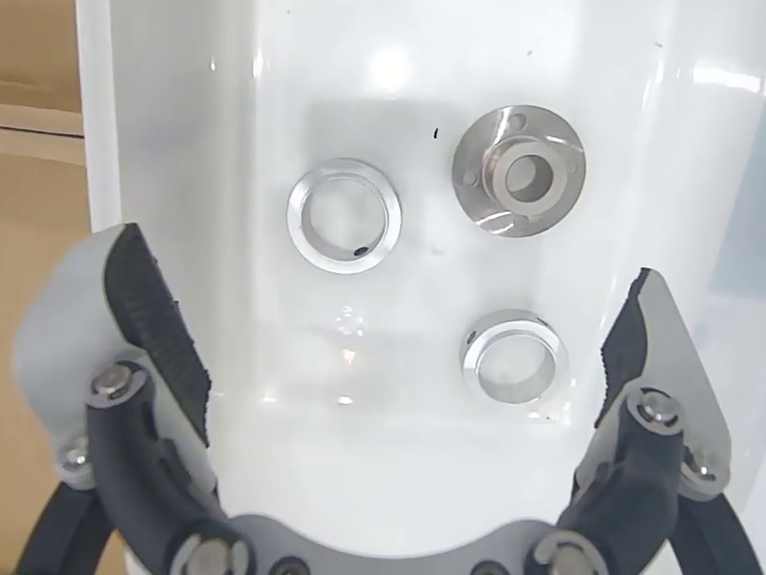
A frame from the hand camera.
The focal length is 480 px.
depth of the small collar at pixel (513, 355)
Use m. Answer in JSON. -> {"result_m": 0.230}
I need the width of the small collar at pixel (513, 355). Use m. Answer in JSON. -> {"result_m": 0.048}
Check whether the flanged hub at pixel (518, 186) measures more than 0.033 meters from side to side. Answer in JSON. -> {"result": true}
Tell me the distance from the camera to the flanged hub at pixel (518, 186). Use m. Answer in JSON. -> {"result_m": 0.193}
